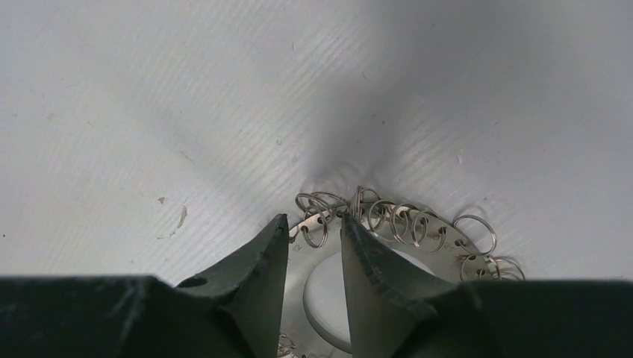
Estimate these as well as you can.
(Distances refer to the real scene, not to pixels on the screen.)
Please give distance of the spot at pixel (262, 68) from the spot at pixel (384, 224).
About 10.2 cm

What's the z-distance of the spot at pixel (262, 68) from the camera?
About 15.6 cm

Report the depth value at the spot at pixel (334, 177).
About 17.1 cm

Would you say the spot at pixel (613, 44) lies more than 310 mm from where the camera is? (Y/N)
N

